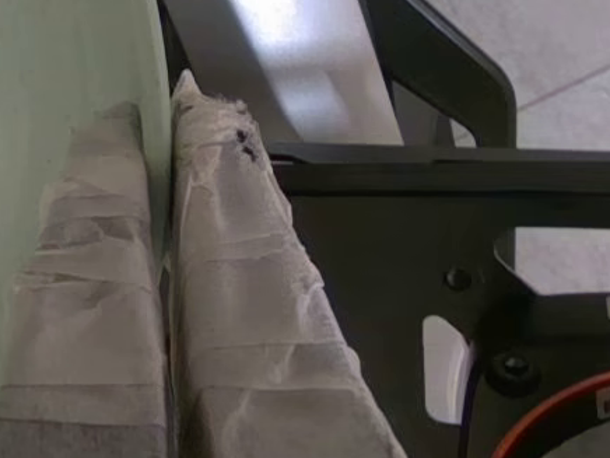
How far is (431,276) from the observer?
0.787 feet

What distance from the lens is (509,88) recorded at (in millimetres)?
446

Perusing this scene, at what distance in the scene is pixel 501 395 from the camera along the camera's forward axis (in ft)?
0.763

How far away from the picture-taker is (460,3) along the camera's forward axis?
0.642 metres

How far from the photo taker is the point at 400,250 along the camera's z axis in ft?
0.786

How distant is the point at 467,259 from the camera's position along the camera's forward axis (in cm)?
23.8

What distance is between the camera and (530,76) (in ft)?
2.156

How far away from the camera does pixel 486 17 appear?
0.640 m
